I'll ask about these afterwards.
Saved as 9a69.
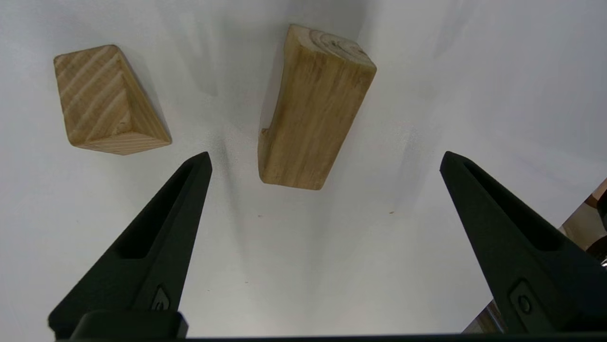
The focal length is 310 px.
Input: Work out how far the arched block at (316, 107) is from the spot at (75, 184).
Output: ~135 mm.
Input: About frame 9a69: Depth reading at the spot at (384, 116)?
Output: ~159 mm.
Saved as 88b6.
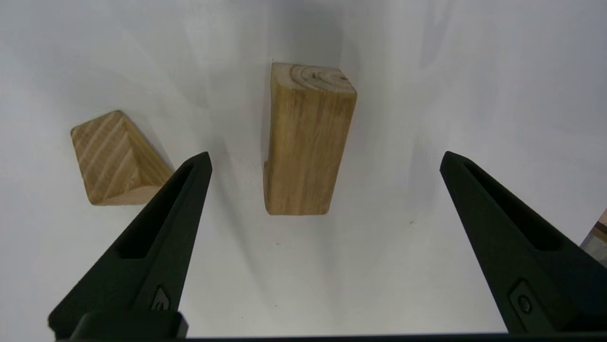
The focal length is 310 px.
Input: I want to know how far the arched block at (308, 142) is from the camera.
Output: ~119 mm.
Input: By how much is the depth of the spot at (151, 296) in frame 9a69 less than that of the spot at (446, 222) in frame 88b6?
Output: 145 mm.
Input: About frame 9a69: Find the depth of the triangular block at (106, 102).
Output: ~116 mm.
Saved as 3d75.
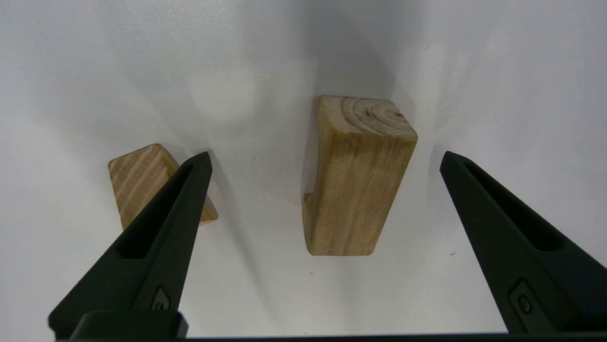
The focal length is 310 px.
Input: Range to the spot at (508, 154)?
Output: ~150 mm.
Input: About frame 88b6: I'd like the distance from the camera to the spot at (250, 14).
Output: ~116 mm.
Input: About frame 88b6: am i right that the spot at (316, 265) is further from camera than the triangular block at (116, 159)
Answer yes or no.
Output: Yes.
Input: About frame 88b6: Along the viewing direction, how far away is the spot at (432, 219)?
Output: ~211 mm.
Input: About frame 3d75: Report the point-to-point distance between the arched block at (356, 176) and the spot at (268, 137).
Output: ~44 mm.
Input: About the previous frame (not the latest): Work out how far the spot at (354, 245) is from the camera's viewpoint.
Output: ~215 mm.
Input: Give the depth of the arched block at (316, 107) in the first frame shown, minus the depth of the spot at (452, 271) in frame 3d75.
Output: -95 mm.
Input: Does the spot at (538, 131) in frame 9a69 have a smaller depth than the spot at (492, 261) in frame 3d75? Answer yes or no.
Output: No.
